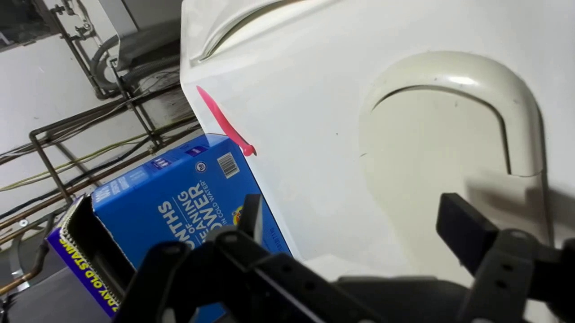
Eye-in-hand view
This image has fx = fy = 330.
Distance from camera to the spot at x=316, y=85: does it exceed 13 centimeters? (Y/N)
Y
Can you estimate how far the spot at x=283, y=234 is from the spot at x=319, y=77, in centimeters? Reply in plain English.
Straight-line distance, the spot at x=319, y=77 to the spot at x=283, y=234: 43.3 centimeters.
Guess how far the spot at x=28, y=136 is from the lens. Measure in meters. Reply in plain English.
From the viewpoint of this photo, the spot at x=28, y=136 is 1.946 meters away.
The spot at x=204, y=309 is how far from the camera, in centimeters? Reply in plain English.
The spot at x=204, y=309 appears at a camera distance of 59.4 centimeters.
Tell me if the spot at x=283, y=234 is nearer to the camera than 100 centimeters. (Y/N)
Y
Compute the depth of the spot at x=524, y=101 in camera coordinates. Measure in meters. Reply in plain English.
The estimated depth of the spot at x=524, y=101 from the camera is 0.163 meters.
